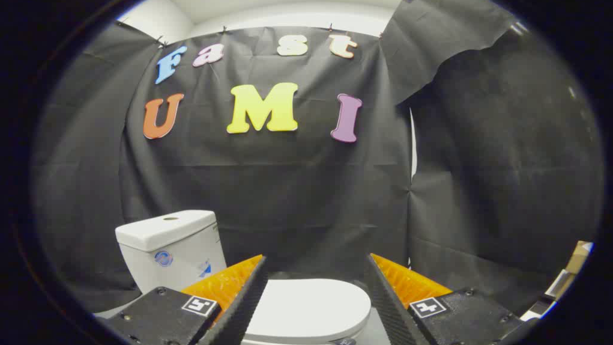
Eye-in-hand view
1. What is the distance between the surface at (x=457, y=74) and the black cloth wall at (x=304, y=198), measured point to point? Reply in plain English.
distance from the surface at (x=457, y=74) to the black cloth wall at (x=304, y=198) is roughly 1062 mm
2. I want to know how far the surface at (x=271, y=238) is from the camera. Reply in plain English.
The depth of the surface at (x=271, y=238) is 1060 mm.
3. Where along the depth axis is the black cloth wall at (x=304, y=198), counting from the camera? Reply in plain English.
In camera coordinates, the black cloth wall at (x=304, y=198) has a depth of 1079 mm.
4. Taking 2000 mm as the threshold, is the surface at (x=359, y=237) beyond it from the camera? Answer yes or no.
no
5. For this photo, is the surface at (x=260, y=203) or the white cistern at (x=169, y=249) closer to the camera? Reply in plain English.
Comparing the surface at (x=260, y=203) and the white cistern at (x=169, y=249), the smaller distance from the camera belongs to the white cistern at (x=169, y=249).
6. Calculate the distance from the surface at (x=297, y=239) to the surface at (x=359, y=237). Reply in plain English.
Straight-line distance, the surface at (x=297, y=239) to the surface at (x=359, y=237): 376 mm.
7. What distance is the surface at (x=295, y=143) from the camera at? Reply in plain English.
By my estimate, the surface at (x=295, y=143) is 1066 mm from the camera.
